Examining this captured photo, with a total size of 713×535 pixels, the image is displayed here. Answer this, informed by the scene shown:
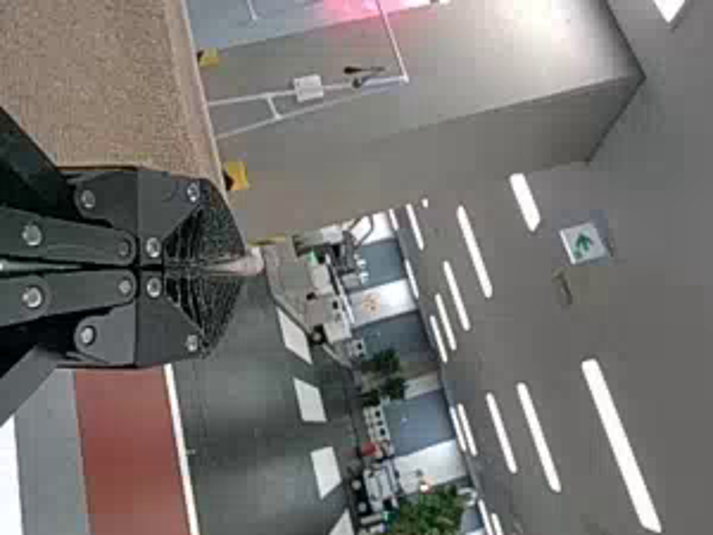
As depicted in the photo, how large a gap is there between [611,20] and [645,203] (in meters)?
0.93

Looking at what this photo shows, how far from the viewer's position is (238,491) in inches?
142.94

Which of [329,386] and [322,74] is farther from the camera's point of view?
[329,386]

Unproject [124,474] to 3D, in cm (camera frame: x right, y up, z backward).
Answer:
(-100.4, -90.7, -238.5)

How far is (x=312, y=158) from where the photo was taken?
2308mm

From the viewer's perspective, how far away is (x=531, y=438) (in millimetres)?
6365

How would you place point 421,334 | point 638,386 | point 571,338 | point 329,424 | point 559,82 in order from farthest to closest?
point 421,334 > point 329,424 > point 571,338 > point 638,386 > point 559,82

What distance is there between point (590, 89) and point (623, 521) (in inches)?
142.08

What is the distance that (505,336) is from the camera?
6.30m

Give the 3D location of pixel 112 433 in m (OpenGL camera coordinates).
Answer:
(-1.050, -0.725, -2.378)

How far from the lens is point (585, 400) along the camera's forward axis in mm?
4154

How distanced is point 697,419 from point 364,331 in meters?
11.34

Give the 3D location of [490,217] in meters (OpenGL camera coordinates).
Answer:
(1.476, 0.547, -5.517)

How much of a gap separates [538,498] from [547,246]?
453.9 cm

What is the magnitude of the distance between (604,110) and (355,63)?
127.4cm

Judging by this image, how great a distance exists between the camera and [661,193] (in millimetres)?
2374

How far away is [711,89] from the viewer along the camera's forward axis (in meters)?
1.87

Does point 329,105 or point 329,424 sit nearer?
point 329,105

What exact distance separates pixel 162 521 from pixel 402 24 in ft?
8.69

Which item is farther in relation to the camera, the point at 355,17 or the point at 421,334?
the point at 421,334

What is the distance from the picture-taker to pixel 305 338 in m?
8.61

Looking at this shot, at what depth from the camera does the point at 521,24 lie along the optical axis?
240.7 cm

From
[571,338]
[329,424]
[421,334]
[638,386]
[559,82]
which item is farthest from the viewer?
[421,334]
